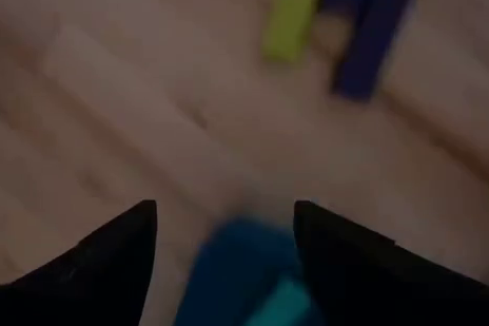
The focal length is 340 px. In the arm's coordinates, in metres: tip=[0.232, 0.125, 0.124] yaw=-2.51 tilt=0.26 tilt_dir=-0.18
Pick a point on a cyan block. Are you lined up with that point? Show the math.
Cyan block: at (272, 318)
Spot straight below the gripper: (245, 147)
Offset right in the image ≈ 0.023 m
Offset up in the image ≈ -0.113 m
Image right, in the arm's axes = (cos(yaw), sin(yaw)) = (cos(-2.51), sin(-2.51)) = (-0.807, -0.590)
Image up, in the arm's axes = (-sin(yaw), cos(yaw)) = (0.590, -0.807)
Move = offset right * image right + offset up * image up = 0.023 * (-0.807, -0.590) + (-0.113) * (0.590, -0.807) = (-0.085, 0.078) m
New position = tip + move = (0.232, 0.125) + (-0.085, 0.078) = (0.147, 0.203) m
Distance to move = sqrt((-0.085)^2 + 0.078^2) = 0.115 m
Lined up (within 0.02 m)? 0.115 >= 0.02, so no
